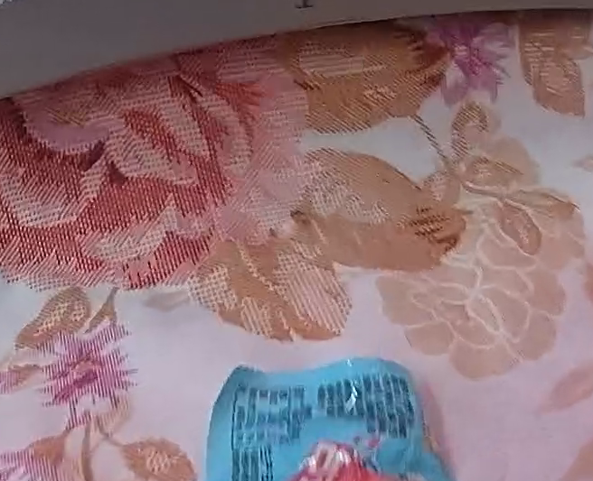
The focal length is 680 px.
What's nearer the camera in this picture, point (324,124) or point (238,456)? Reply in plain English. Between point (324,124) and point (238,456), the one more in the foreground is point (238,456).
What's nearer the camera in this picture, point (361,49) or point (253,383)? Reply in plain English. Between point (361,49) and point (253,383), the one more in the foreground is point (253,383).
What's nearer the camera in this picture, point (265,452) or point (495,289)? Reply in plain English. Between point (265,452) and point (495,289), the one more in the foreground is point (265,452).
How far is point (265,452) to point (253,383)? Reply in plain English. Taking depth into account, point (265,452) and point (253,383) are 21 mm apart.
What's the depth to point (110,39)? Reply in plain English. Point (110,39) lies at roughly 182 mm from the camera.
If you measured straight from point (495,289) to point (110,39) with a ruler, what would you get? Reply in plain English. The actual distance between point (495,289) and point (110,39) is close to 136 mm.
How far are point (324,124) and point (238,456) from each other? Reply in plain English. The straight-line distance between point (324,124) and point (238,456) is 121 mm.
